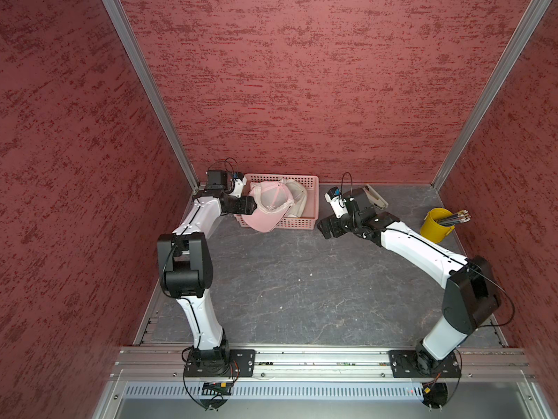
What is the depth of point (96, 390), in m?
0.688
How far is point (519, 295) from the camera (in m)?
0.793
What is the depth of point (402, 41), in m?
0.790
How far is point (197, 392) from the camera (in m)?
0.713
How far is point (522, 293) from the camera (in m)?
0.781
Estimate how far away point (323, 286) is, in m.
0.914
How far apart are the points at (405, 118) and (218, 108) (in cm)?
72.7
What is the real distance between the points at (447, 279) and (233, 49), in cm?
87.4
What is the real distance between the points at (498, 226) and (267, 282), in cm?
84.0
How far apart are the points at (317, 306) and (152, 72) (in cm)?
98.3
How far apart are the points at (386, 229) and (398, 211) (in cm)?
58.6
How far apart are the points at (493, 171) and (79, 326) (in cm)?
133.9
